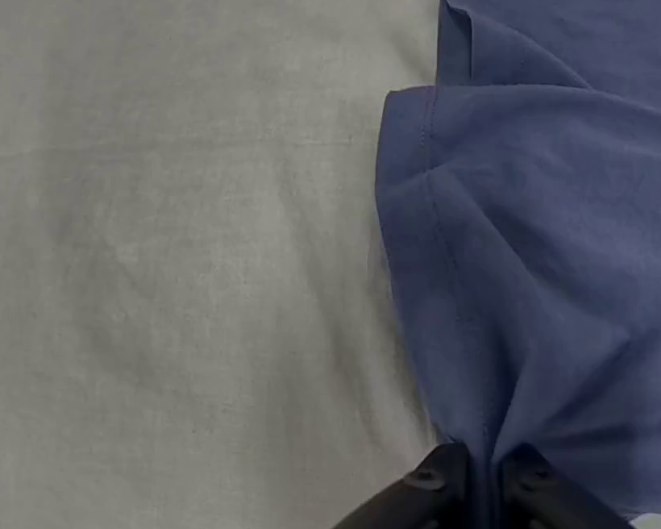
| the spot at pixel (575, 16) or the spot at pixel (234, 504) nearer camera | The spot at pixel (234, 504). |
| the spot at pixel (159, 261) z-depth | 17.8 centimeters. |
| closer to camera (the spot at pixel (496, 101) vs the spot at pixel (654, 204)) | The spot at pixel (654, 204). |
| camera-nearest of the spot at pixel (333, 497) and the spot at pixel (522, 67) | The spot at pixel (333, 497). |
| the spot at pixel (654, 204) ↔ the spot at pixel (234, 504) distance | 18.6 centimeters. |
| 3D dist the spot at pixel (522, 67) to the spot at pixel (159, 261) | 17.8 centimeters. |
